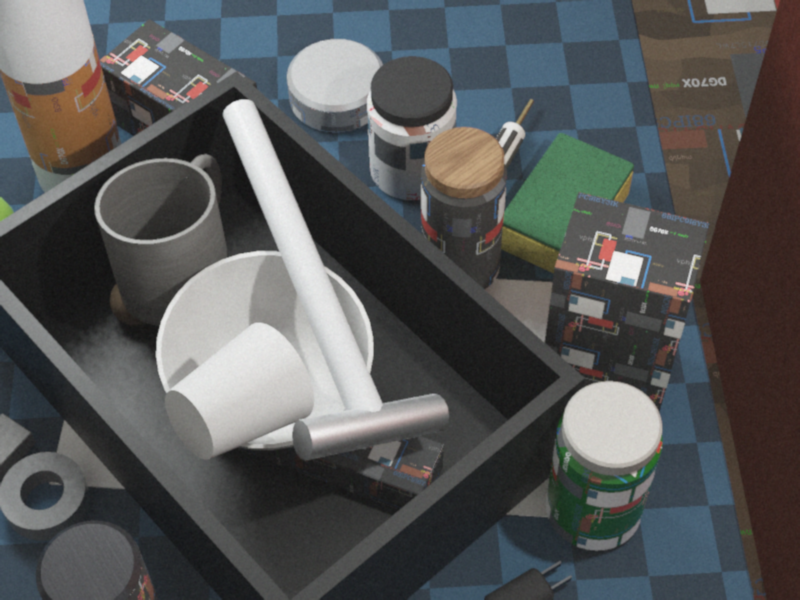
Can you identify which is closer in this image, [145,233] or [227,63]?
[145,233]

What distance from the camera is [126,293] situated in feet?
3.50

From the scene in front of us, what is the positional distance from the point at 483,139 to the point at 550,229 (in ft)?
0.39

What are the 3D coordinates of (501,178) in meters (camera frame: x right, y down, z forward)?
(0.075, -0.090, 1.057)

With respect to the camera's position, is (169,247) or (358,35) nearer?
(169,247)

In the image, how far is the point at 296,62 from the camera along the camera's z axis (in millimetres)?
1249

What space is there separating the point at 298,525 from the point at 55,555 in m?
0.20

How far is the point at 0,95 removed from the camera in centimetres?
127.9

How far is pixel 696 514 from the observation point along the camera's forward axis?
104.3cm

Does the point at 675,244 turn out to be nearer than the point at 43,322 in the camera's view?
Yes

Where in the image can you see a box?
(623,292)

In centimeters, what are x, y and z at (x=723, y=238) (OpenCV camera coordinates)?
(40.4, -7.7, 178.8)

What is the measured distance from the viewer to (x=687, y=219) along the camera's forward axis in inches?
38.60

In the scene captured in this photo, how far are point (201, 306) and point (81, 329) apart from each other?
0.14 meters

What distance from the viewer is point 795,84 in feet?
4.79

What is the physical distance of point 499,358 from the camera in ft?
3.38

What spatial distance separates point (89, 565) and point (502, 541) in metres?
0.30

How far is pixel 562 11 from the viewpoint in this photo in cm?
132.9
